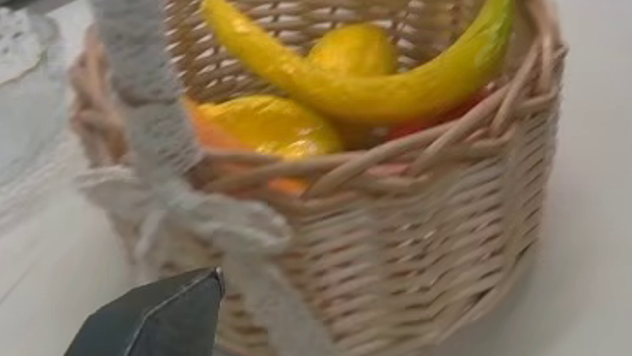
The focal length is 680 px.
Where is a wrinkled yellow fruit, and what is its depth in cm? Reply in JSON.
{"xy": [361, 49], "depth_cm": 33.4}
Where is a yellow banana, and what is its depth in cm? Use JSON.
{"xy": [430, 90], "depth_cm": 27.5}
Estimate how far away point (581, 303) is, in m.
0.287
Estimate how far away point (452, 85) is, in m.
0.275
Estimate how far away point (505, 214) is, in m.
0.237
